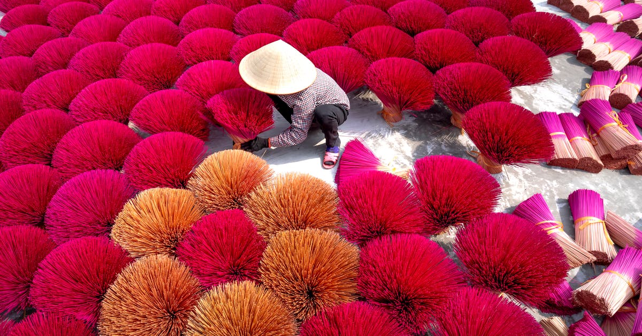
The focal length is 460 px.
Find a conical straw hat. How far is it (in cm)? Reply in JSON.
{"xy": [277, 69], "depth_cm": 233.9}
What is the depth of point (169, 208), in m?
1.988
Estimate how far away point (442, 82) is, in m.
2.585
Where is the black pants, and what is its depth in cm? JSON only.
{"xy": [321, 118], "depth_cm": 245.2}
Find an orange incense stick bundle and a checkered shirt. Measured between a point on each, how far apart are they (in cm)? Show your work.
Orange incense stick bundle: at (591, 224), depth ≈ 218.0 cm
Checkered shirt: at (307, 108), depth ≈ 245.0 cm
Gap in the image plane ≈ 146.3 cm
Depth gap = 245.0 - 218.0 = 27.0 cm
Distance = sqrt(gap in the image plane^2 + depth gap^2) = sqrt(146.3^2 + 27.0^2) = 148.8 cm
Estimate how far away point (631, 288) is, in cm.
189.2
